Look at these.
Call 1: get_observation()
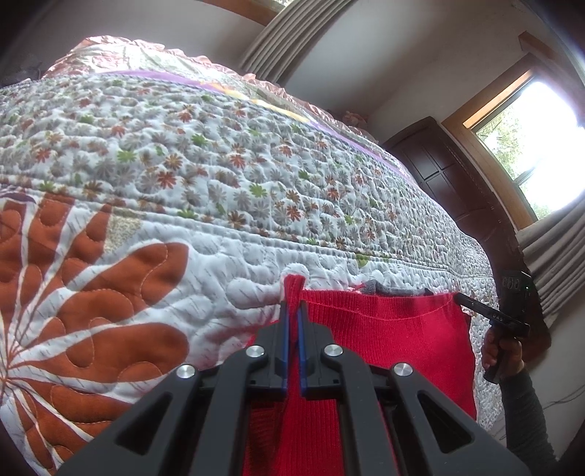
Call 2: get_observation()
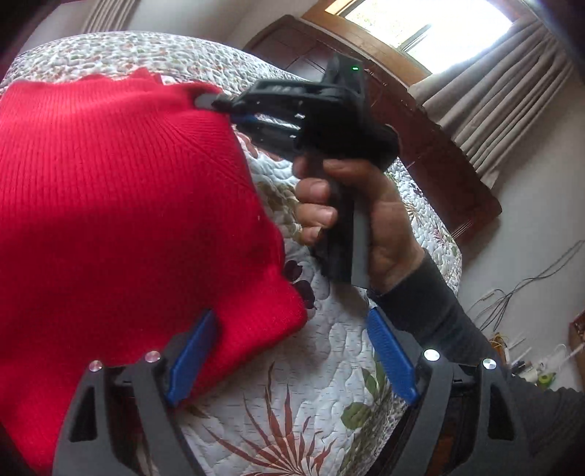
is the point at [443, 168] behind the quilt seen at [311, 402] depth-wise Yes.
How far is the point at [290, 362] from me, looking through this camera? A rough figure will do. Roughly 15 cm from the viewpoint.
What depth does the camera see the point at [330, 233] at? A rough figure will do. That's 18 cm.
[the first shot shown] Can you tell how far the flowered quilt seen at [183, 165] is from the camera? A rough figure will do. Looks like 13 cm.
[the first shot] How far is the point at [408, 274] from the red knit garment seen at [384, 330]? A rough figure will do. It's about 11 cm.
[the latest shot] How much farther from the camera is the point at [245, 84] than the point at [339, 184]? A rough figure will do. Roughly 13 cm farther from the camera.
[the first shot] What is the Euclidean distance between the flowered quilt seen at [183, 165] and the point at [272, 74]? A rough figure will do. Just about 155 cm.
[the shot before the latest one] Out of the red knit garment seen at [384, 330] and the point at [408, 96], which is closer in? The red knit garment seen at [384, 330] sits closer.
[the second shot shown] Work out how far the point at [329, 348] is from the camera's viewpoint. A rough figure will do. About 18 cm from the camera.
